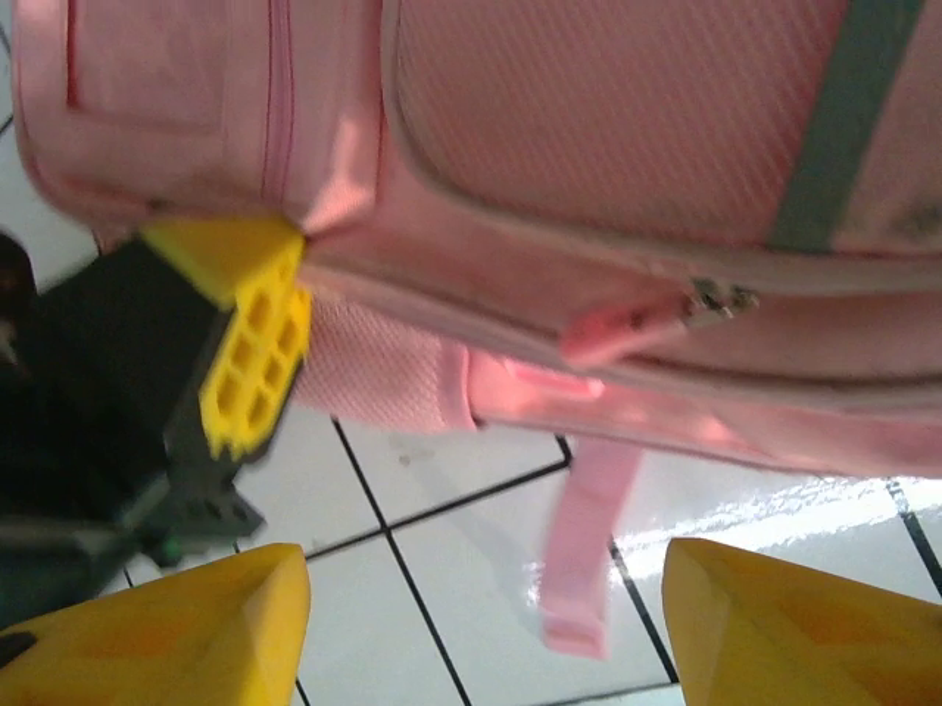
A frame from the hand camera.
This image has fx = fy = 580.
- If the grey-green strip is the target, which direction of camera turn would correct the aim, left or right?
- right
- Suppose a check flags an error unless the grey-green strip sits left of the gripper from the camera's view. Would the check pass?
- no
